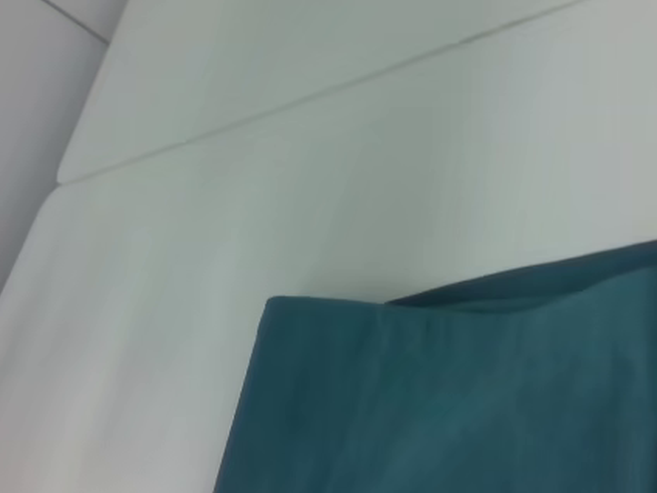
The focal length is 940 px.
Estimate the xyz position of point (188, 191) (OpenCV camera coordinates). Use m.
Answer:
(-0.108, -0.042, 0.720)

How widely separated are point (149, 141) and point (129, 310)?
19.1 centimetres

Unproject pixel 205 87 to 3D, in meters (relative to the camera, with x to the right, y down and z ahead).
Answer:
(-0.104, -0.135, 0.790)

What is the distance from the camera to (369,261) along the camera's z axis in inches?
19.80

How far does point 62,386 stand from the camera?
0.73 metres

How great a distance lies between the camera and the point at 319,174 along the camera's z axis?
1.906 feet

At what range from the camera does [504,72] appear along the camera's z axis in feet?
1.61

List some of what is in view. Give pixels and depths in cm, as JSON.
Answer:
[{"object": "shirt", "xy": [485, 434], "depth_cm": 37.4}]

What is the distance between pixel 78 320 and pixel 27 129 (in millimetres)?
333

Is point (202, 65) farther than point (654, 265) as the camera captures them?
Yes

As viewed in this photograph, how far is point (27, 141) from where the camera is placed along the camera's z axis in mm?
1017

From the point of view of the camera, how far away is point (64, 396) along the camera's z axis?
0.72 m

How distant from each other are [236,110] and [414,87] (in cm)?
21.0

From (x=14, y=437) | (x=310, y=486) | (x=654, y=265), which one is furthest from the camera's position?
(x=14, y=437)

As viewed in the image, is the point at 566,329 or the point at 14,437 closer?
the point at 566,329

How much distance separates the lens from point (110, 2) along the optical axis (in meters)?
1.08

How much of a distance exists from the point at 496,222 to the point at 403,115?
124 millimetres

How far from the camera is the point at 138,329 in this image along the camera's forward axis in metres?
0.68
